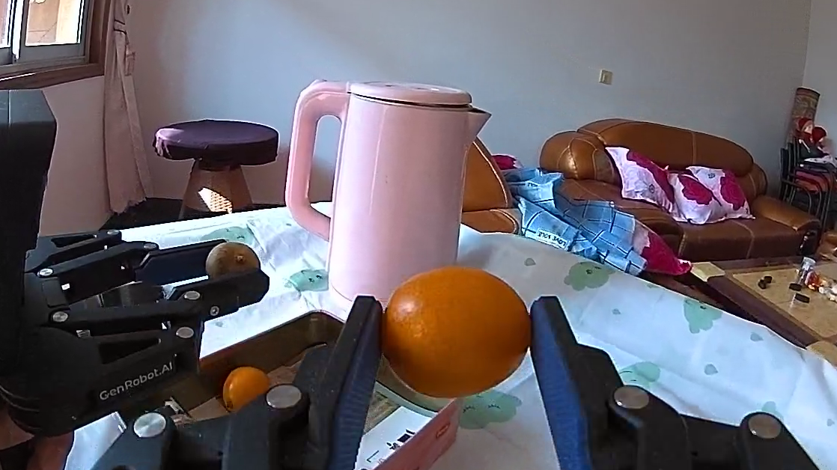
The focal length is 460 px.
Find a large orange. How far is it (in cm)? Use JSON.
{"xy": [457, 328], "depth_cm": 10.7}
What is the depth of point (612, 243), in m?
1.512
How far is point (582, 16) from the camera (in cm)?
271.2
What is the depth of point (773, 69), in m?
3.338
